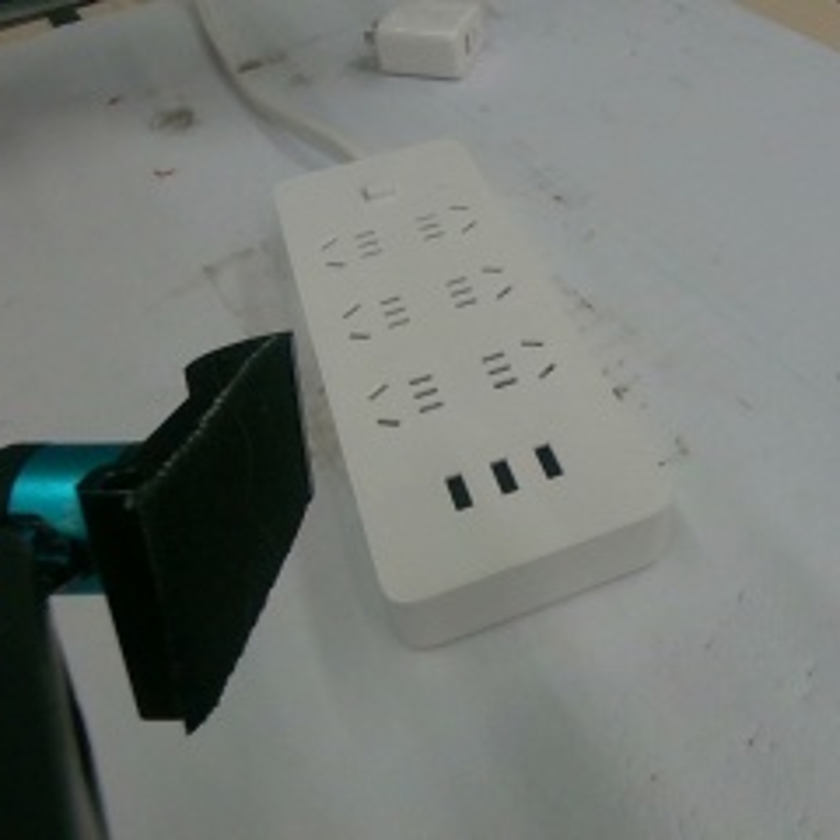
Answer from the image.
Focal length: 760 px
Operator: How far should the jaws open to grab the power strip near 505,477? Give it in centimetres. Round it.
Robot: Roughly 8 cm.
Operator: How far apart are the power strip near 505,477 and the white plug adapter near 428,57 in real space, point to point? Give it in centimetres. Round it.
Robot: Straight line: 31 cm.
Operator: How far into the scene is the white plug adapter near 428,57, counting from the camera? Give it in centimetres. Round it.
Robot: Roughly 43 cm from the viewpoint.
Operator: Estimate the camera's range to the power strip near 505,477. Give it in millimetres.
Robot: It's 222 mm away.
